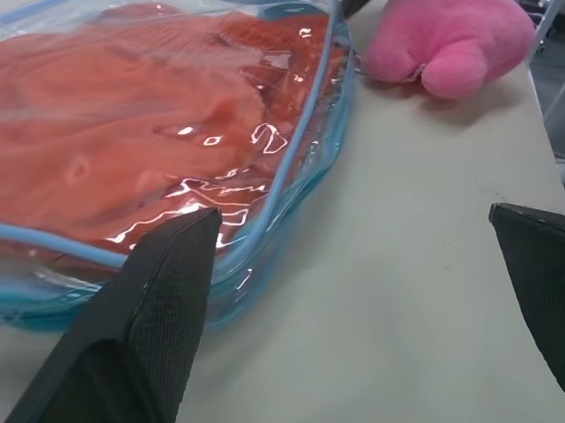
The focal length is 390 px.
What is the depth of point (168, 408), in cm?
6.5
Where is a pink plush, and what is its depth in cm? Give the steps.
Location: (453, 30)
Edges: (381, 17), (525, 58)
Size in pixels = sqrt((525 - 381)^2 + (58 - 17)^2) = 150 px
Real size: about 9.9 cm
Depth = focal length * real size / size in pixels = 390 * 9.9 / 150 = 25.7 cm
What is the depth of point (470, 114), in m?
0.250
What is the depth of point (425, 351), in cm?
12.8
